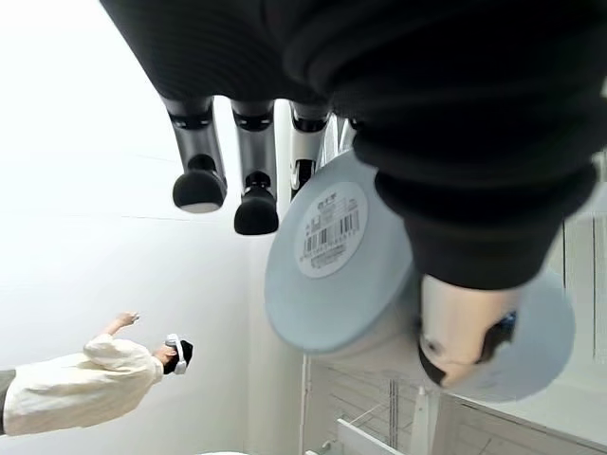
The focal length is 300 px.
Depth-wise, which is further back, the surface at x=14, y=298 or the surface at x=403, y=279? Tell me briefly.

The surface at x=14, y=298 lies farther out.

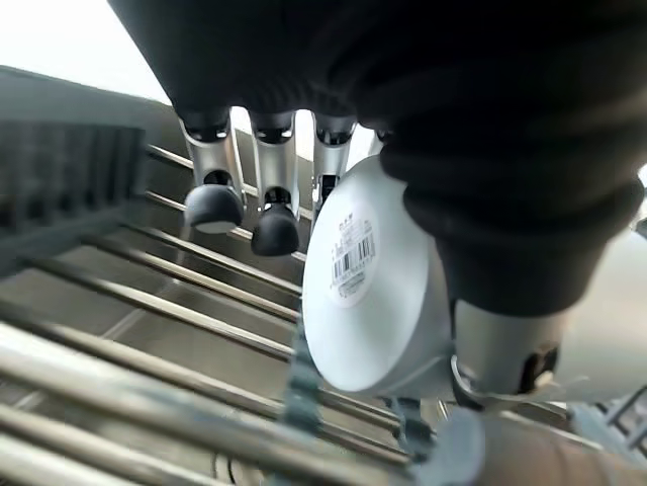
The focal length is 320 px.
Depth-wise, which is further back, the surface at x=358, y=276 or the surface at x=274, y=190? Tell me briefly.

The surface at x=274, y=190 lies farther out.

